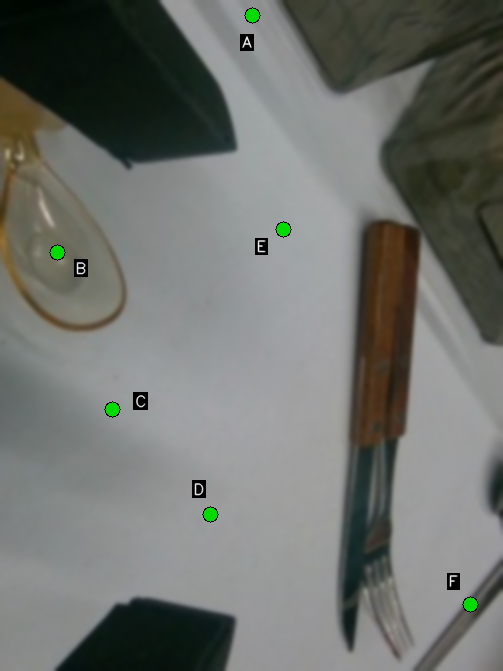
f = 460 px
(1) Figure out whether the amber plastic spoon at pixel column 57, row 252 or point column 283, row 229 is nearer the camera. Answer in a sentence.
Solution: Comparing point column 283, row 229 and the amber plastic spoon at pixel column 57, row 252, the smaller distance from the camera belongs to the amber plastic spoon at pixel column 57, row 252.
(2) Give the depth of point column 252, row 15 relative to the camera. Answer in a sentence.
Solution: The image puts point column 252, row 15 at a depth of 15.7 centimeters.
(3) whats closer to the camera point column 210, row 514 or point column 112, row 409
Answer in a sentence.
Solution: Weighing point column 210, row 514 against point column 112, row 409 for camera distance, the nearer is point column 112, row 409.
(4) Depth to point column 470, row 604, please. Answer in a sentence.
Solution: Seen from the camera, point column 470, row 604 lies at a depth of 30.1 centimeters.
